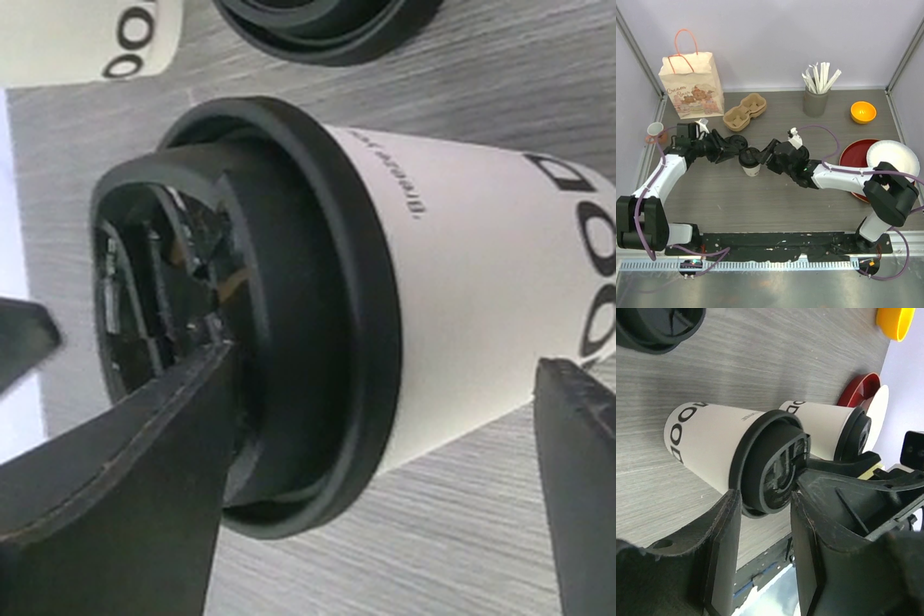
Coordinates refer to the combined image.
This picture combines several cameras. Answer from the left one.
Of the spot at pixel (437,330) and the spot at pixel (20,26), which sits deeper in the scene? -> the spot at pixel (20,26)
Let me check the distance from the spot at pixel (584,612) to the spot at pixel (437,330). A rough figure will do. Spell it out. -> six centimetres
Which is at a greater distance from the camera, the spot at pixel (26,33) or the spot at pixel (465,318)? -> the spot at pixel (26,33)
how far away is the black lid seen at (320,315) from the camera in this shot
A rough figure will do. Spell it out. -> fourteen centimetres
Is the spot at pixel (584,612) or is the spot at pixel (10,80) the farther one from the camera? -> the spot at pixel (10,80)
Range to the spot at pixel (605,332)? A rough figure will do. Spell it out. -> twenty-one centimetres
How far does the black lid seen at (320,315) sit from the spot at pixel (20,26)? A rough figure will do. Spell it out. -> twenty-six centimetres
